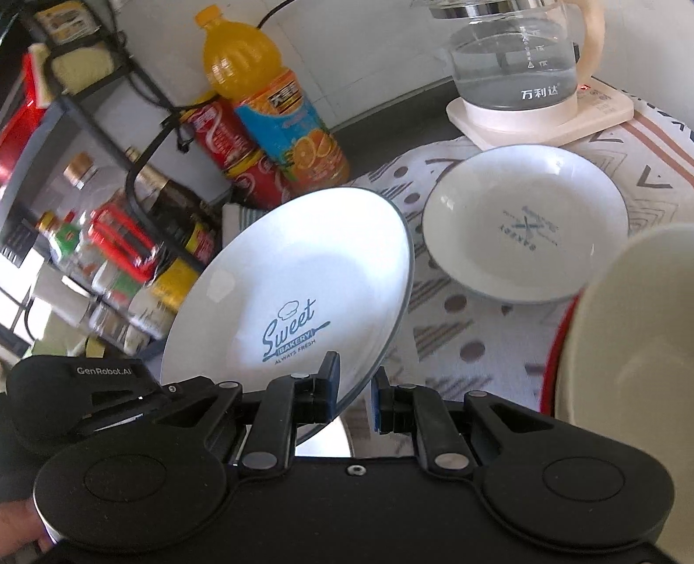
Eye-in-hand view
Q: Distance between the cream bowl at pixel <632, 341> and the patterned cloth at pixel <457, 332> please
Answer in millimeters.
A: Roughly 128 mm
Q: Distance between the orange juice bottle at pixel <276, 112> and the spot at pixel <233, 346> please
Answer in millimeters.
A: Roughly 250 mm
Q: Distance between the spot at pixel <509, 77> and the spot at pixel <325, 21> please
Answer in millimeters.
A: Roughly 234 mm
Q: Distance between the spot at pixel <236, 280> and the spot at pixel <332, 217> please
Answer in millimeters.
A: Roughly 87 mm
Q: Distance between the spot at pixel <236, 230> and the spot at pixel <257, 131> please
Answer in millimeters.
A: Roughly 117 mm
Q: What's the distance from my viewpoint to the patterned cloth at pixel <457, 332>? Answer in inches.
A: Roughly 9.0 in
